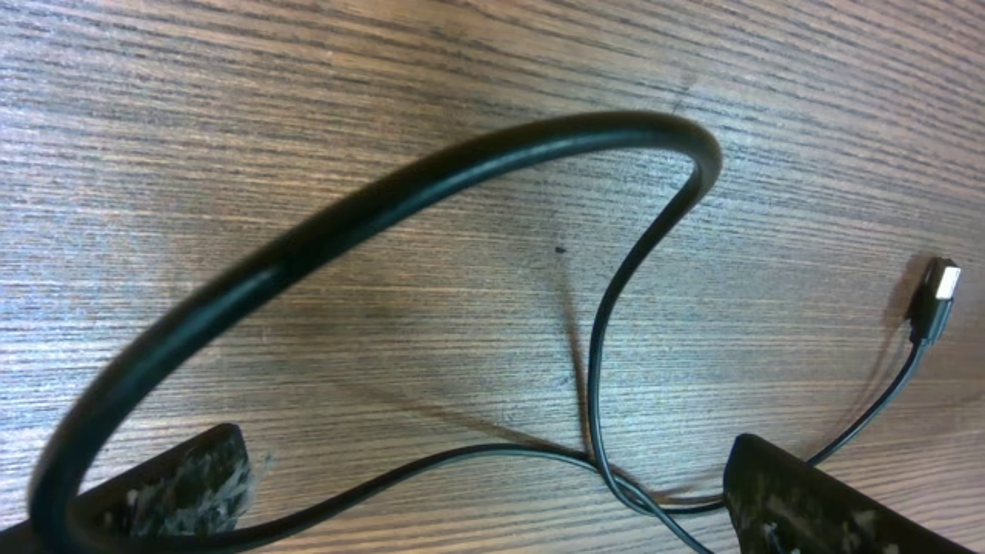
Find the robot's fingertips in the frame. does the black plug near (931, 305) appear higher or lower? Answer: higher
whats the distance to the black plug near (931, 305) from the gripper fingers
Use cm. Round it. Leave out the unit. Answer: 19
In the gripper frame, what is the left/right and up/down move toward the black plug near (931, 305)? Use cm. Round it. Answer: 17 right; 2 down
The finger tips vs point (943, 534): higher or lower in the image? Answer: higher
